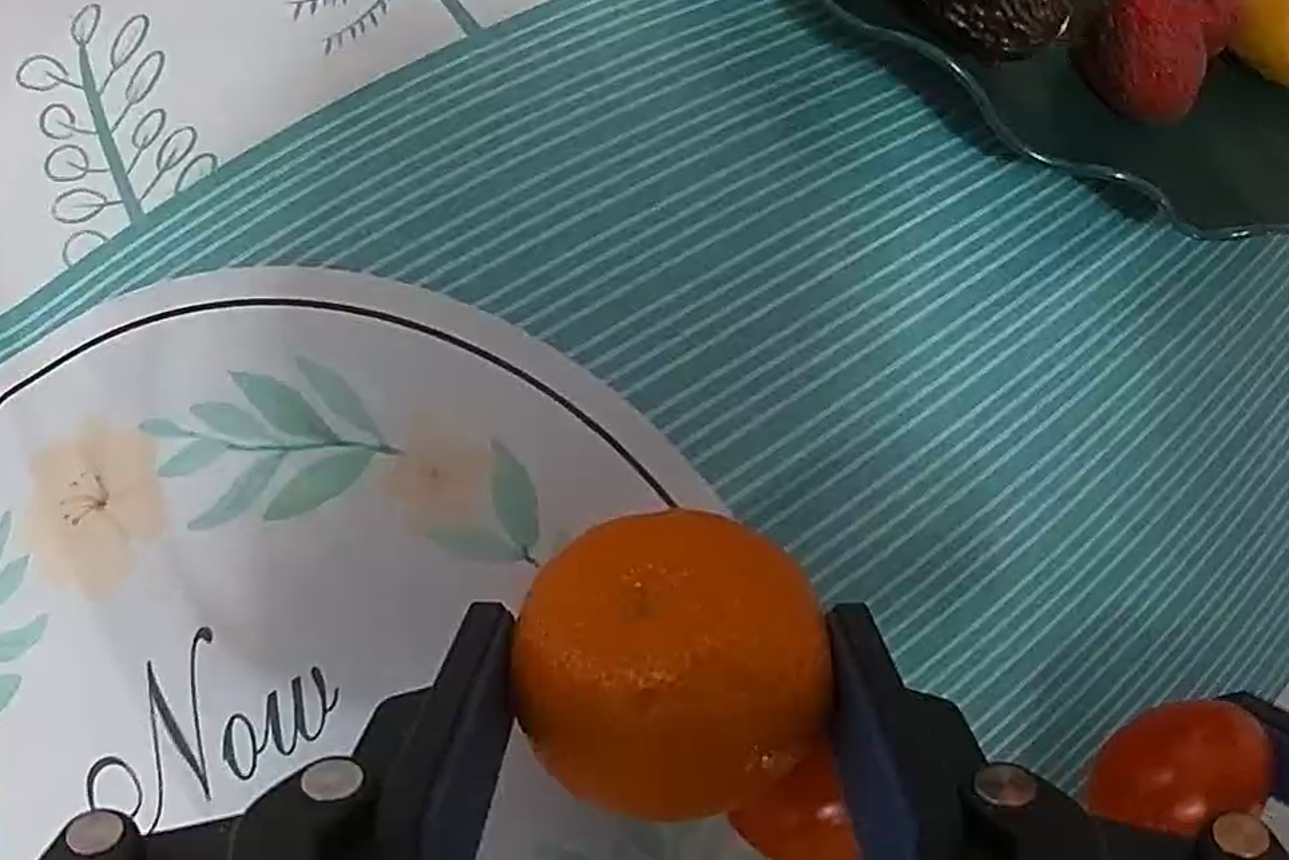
[request] What's the range from the camera to the small red tomato at <794, 819> in millimetres? Roughly is fine. Answer in JSON.
[reply] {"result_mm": 113}
[request] Find the depth of the orange at <671, 685>. Give it in millimetres. Roughly is fine. Answer in JSON.
[reply] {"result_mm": 98}
[request] Am I right that the orange at <671, 685> is wider than 100 millimeters? Answer in JSON.
[reply] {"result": false}
[request] Next, the distance between the orange at <671, 685> and the small red tomato at <794, 819>. Give it in millimetres. Roughly is fine. Answer in JSON.
[reply] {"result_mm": 37}
